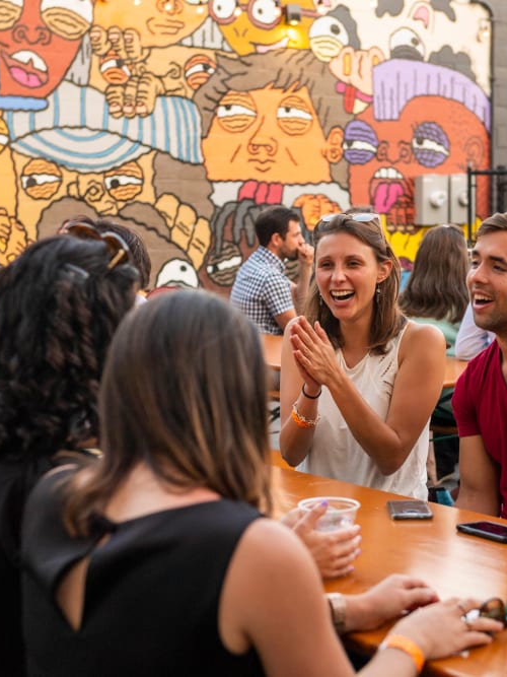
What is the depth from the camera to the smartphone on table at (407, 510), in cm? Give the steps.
Edge pixels: (388, 510), (430, 509)
Real span across the view ≈ 11.3 cm
Apparent span = √((430 - 388)² + (510 - 509)²) = 42 px
Focal length ≈ 1000 px
Depth = focal length · real span / apparent span = 1000 · 11.3 / 42 = 269.0 cm
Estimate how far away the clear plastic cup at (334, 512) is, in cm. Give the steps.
Edge pixels: (297, 506), (360, 506)
Real span across the view ≈ 14.2 cm
Apparent span = 360 - 297 = 63 px
Depth = focal length · real span / apparent span = 1000 · 14.2 / 63 = 225.4 cm
